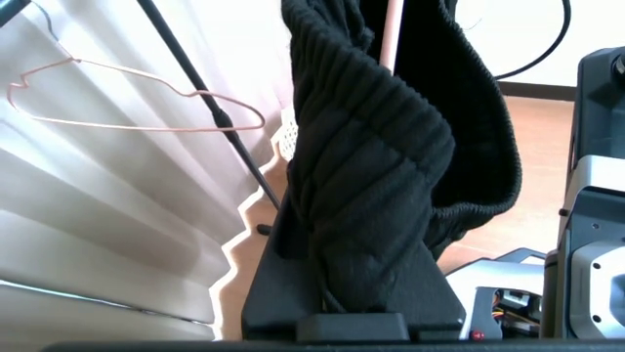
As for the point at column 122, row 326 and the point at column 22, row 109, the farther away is the point at column 122, row 326.
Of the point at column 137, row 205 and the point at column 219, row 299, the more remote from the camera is the point at column 219, row 299.
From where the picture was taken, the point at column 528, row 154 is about 142 centimetres away.
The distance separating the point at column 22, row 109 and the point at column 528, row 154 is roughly 173 centimetres.
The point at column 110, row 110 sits 78 centimetres from the camera.
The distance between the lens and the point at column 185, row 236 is 116 centimetres.
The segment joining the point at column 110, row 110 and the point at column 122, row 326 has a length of 62 centimetres.
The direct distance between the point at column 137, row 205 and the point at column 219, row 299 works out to 65 centimetres.
